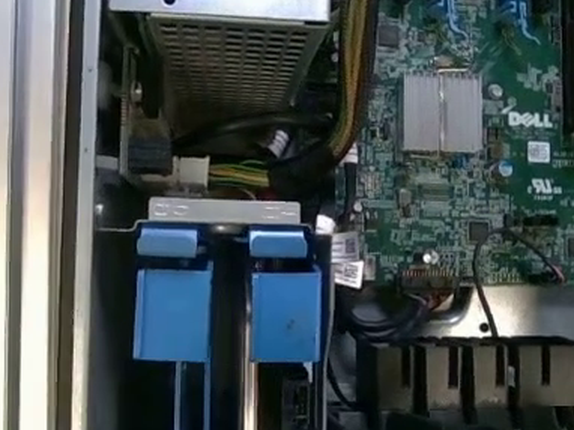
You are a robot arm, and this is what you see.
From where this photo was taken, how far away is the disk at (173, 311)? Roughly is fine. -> 7 inches
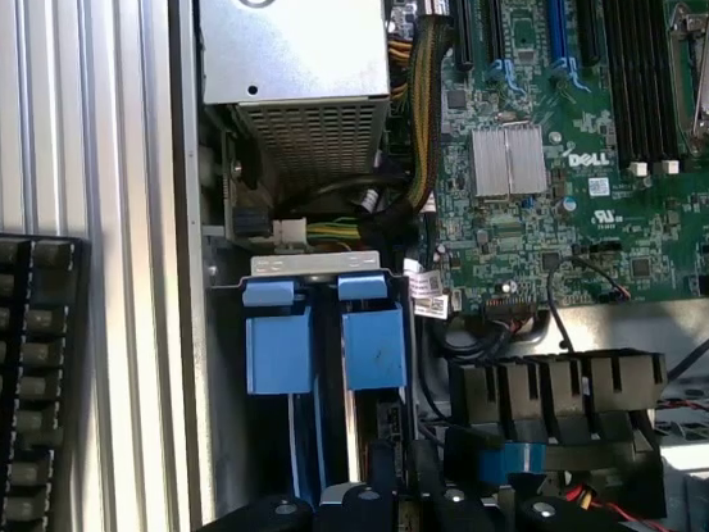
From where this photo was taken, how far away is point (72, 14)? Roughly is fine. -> 13 inches
